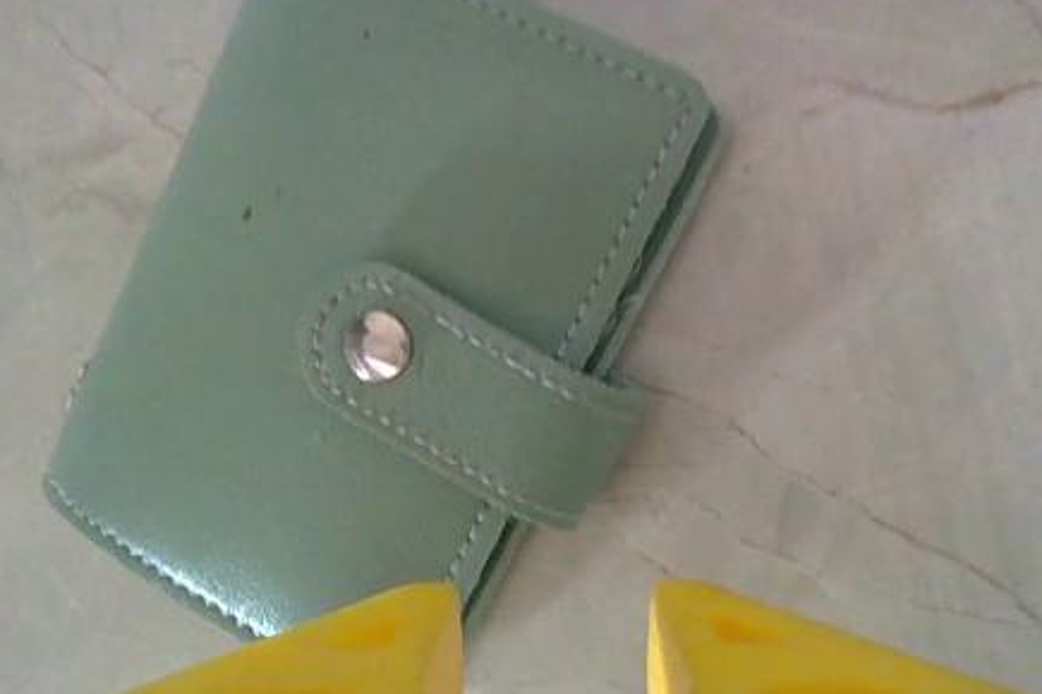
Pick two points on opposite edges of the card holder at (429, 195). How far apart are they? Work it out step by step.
Physical size ≈ 7.9 cm
Opposite edges: (154, 216), (632, 420)
Apparent size = √((632 - 154)² + (420 - 216)²) = 520 px
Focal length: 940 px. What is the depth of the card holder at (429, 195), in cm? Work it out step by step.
Depth = focal length · physical size / apparent size = 940 · 7.9 / 520 = 14.3 cm
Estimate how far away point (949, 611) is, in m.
0.127
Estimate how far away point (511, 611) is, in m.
0.146
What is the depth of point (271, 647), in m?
0.076
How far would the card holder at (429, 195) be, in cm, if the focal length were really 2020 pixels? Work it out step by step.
Depth = focal length · physical size / apparent size = 2020 · 7.9 / 520 = 30.7 cm
